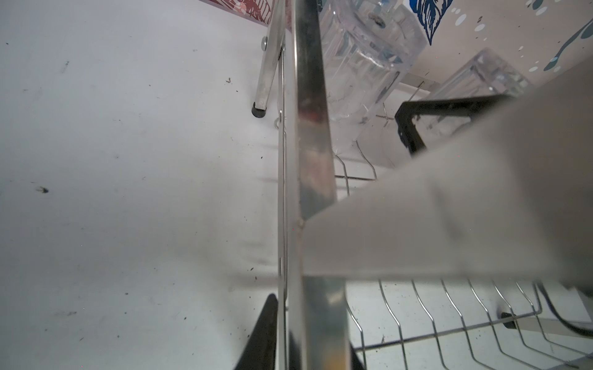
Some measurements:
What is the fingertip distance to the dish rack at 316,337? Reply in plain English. From the end effector fingertips to the dish rack at 316,337 it is 1.8 in.
